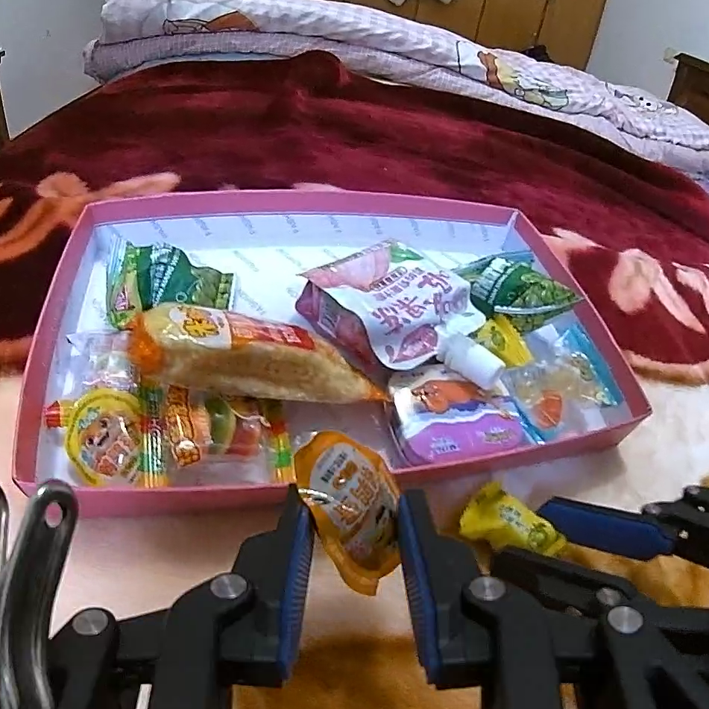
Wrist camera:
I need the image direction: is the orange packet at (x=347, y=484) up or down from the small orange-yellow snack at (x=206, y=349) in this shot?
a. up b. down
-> b
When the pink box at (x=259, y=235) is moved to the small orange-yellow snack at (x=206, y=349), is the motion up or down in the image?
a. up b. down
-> b
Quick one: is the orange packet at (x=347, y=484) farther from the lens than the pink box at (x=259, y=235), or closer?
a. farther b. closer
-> b
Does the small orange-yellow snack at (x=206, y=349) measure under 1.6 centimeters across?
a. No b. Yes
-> a
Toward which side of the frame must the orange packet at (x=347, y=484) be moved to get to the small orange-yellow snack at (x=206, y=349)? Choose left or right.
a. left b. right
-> a
